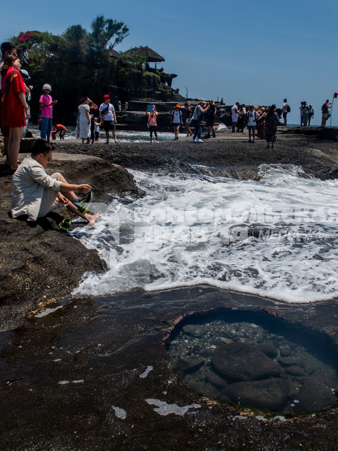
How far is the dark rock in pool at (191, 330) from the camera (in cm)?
320.7
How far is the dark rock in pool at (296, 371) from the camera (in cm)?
270.3
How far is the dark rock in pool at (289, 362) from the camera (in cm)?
281.8
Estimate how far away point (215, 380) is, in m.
2.60
